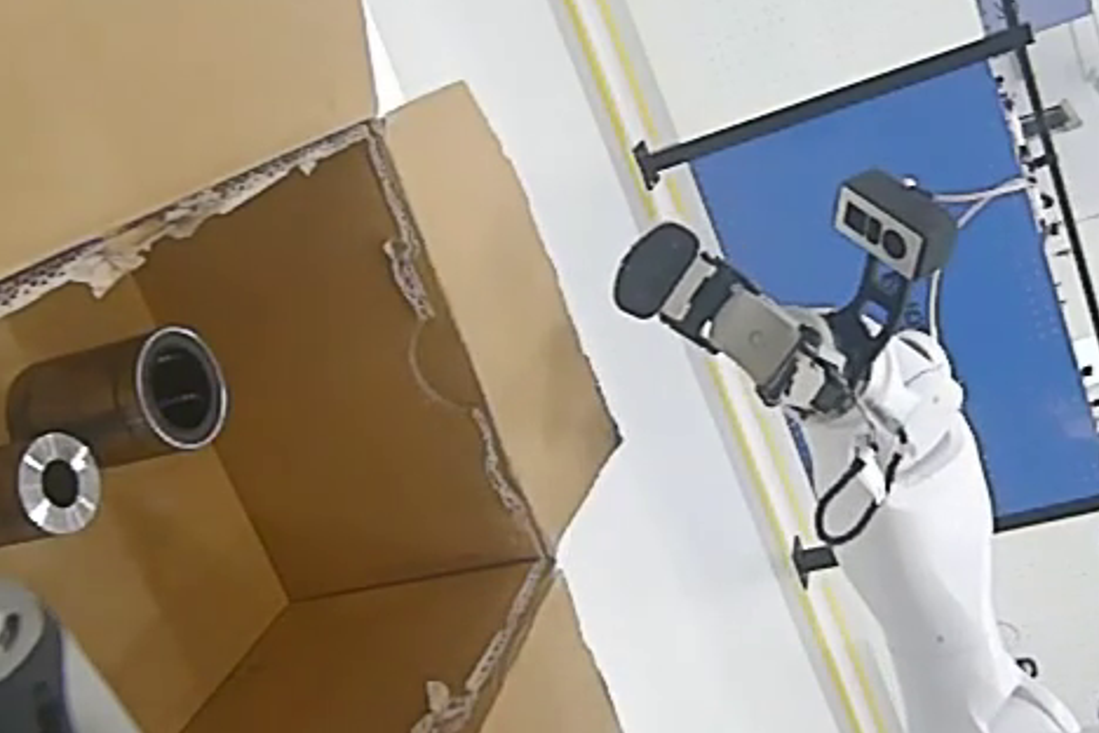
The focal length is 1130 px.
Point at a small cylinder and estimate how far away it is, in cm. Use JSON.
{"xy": [146, 393], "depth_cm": 43.1}
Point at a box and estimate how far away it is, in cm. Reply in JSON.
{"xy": [1, 76], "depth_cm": 27.7}
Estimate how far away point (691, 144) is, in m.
3.241
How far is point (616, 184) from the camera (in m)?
3.204
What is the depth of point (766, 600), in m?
3.420
